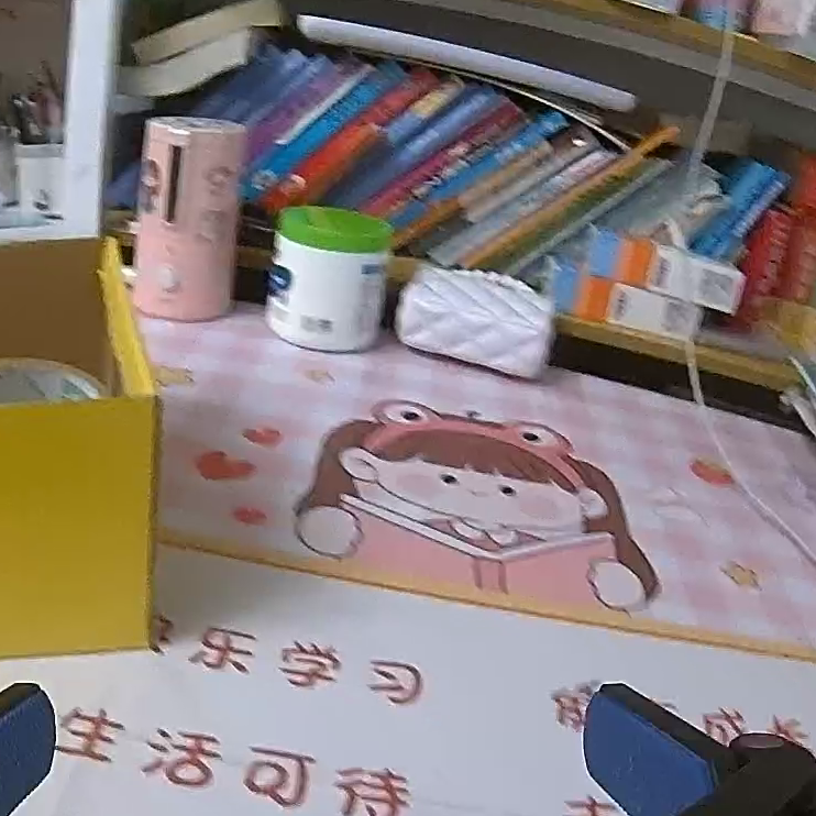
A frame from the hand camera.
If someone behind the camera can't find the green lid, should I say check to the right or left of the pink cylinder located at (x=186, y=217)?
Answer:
right
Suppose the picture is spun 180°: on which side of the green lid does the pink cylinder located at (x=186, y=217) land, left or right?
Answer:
right
